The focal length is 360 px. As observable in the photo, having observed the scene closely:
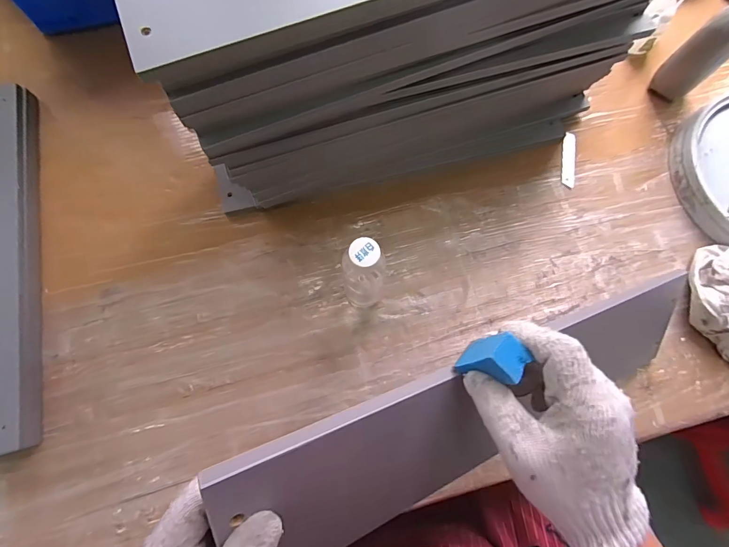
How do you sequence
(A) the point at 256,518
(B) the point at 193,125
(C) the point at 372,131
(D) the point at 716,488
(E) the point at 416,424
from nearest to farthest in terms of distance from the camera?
(A) the point at 256,518, (E) the point at 416,424, (B) the point at 193,125, (C) the point at 372,131, (D) the point at 716,488

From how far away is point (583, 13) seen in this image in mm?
457

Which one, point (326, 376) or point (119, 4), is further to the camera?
point (326, 376)

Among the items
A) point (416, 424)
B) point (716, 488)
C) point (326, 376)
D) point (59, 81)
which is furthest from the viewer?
point (716, 488)

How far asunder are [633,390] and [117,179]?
2.732 feet

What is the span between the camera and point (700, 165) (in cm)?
56.1

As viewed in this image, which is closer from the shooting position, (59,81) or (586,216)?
(586,216)

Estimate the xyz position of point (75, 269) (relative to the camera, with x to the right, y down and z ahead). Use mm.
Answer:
(-421, -6, 525)

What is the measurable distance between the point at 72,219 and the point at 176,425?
0.347m

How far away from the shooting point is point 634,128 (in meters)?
0.613

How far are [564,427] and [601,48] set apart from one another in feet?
1.715

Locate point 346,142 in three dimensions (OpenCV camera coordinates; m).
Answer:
(-0.027, -0.198, 0.546)

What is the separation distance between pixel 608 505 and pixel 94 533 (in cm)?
57.0

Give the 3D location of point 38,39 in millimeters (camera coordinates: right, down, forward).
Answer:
(-594, -426, 658)

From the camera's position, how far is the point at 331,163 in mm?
552

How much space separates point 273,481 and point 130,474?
1.138 ft

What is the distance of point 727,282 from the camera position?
0.489 m

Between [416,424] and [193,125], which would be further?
[193,125]

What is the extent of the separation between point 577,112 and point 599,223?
7.69 inches

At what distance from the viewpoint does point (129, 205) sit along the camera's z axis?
1.843 ft

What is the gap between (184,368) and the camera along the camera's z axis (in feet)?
1.652

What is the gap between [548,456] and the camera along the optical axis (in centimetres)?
21.6

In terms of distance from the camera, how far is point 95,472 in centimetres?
46.6
